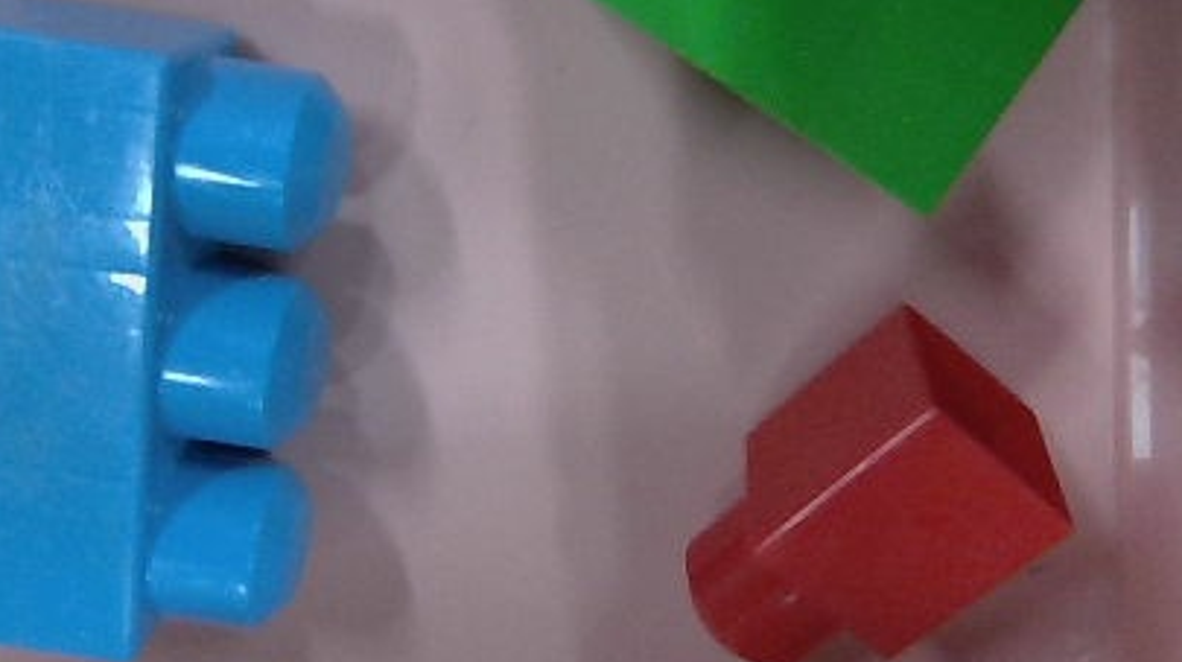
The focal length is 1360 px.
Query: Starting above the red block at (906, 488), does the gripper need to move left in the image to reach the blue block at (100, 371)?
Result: yes
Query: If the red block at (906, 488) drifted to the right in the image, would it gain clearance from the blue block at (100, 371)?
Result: yes
